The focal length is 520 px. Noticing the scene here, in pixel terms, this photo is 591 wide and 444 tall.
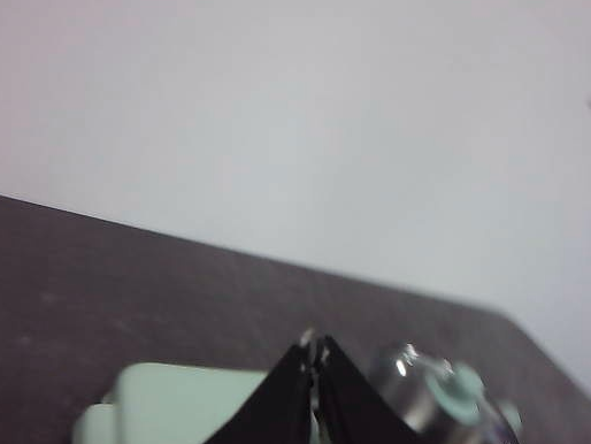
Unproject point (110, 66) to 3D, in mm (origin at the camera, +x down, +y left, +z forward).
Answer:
(-192, 227, 658)

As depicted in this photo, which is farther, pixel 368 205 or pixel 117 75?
pixel 368 205

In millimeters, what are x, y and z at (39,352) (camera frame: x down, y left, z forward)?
(124, 242, 506)

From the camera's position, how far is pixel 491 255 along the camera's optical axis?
3.559 ft

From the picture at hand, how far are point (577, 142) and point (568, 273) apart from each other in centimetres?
36.3

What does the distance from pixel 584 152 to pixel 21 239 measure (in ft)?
3.223

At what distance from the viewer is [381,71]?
78.0cm

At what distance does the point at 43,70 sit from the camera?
63.7 centimetres

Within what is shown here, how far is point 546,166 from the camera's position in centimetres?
99.8

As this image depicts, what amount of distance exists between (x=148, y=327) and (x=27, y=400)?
0.165 meters

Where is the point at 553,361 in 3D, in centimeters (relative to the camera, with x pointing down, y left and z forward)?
(27.9, -51.5, 102.6)

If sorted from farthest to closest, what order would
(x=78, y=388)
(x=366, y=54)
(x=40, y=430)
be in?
(x=366, y=54) → (x=78, y=388) → (x=40, y=430)

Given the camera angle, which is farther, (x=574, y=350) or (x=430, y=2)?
(x=574, y=350)

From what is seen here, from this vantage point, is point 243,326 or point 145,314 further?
point 243,326

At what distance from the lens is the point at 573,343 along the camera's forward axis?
4.561 ft

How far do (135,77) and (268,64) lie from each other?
0.574 ft

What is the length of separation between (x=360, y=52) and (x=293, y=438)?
2.393ft

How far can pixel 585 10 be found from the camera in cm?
84.1

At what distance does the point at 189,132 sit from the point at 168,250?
172 millimetres

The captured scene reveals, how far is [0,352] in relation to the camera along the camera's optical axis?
48.7cm

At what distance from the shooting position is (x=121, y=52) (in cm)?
65.4

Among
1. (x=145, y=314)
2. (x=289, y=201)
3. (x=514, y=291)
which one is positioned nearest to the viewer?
(x=145, y=314)

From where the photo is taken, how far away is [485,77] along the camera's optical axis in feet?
2.775
